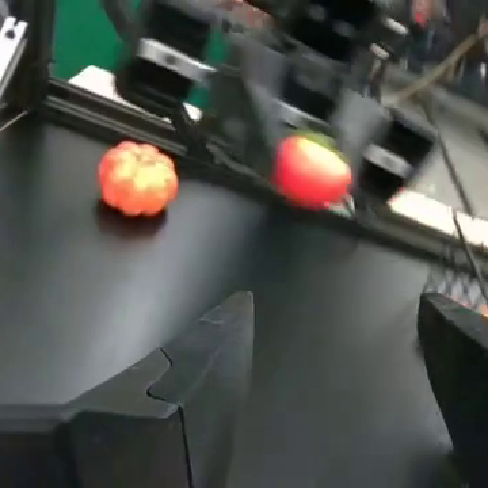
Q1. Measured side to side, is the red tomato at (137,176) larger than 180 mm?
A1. no

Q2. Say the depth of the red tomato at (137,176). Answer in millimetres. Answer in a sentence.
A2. That's 447 mm.

